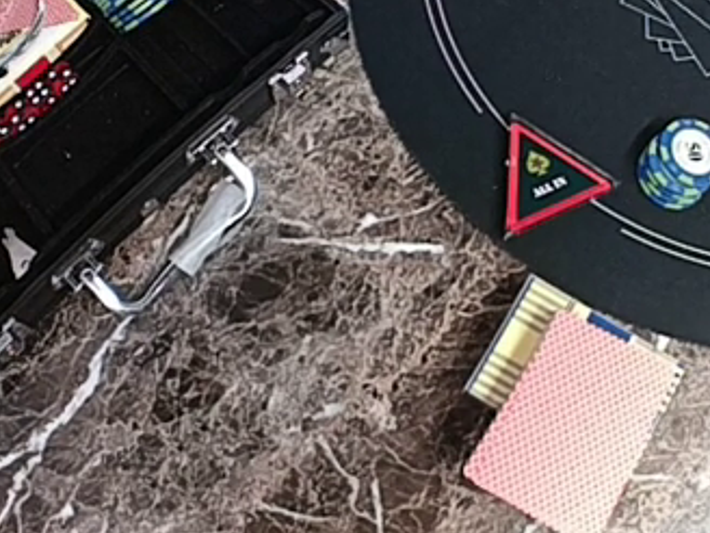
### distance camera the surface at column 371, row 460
0.353 meters

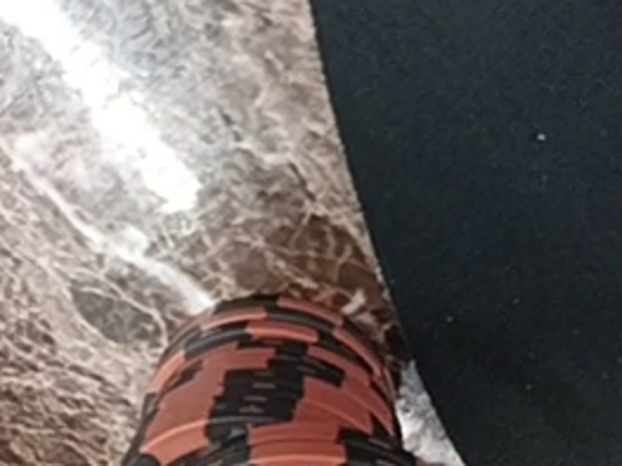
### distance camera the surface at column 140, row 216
0.121 meters

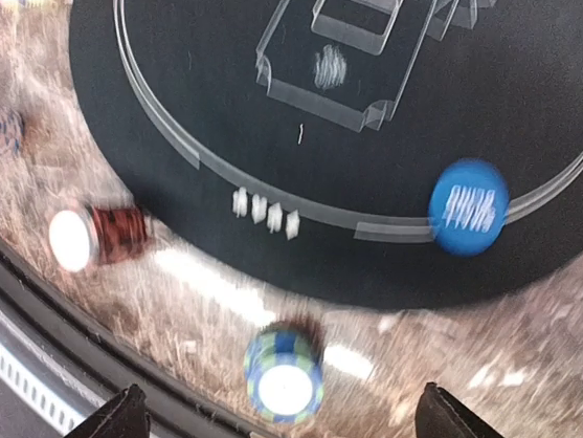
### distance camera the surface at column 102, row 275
0.215 meters

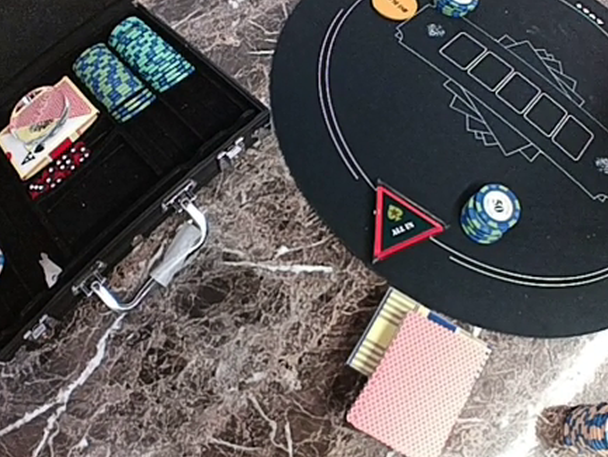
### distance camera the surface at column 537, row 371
0.341 meters

